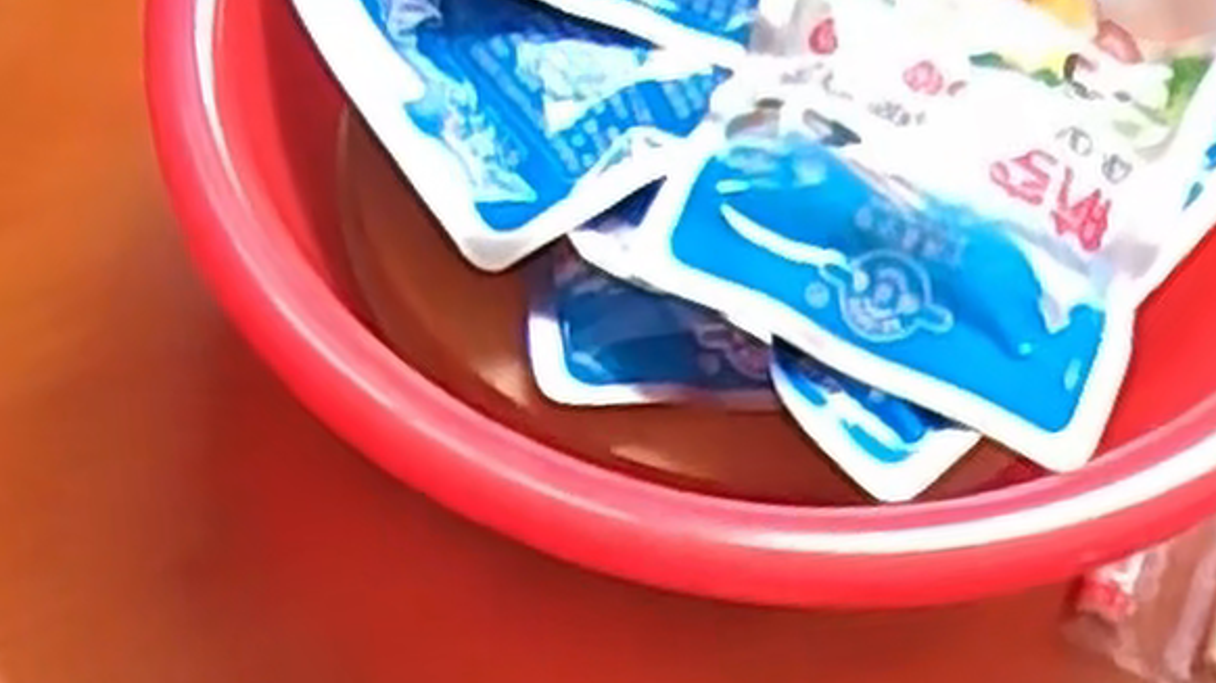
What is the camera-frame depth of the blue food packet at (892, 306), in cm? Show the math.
Opposite edges: (668, 180), (1117, 396)
True size parallel to the image plane ≈ 8.9 cm
Apparent size = √((1117 − 668)² + (396 − 180)²) = 498 px
Focal length ≈ 1660 px
Depth = focal length × true size ÷ apparent size = 1660 × 8.9 ÷ 498 = 29.7 cm
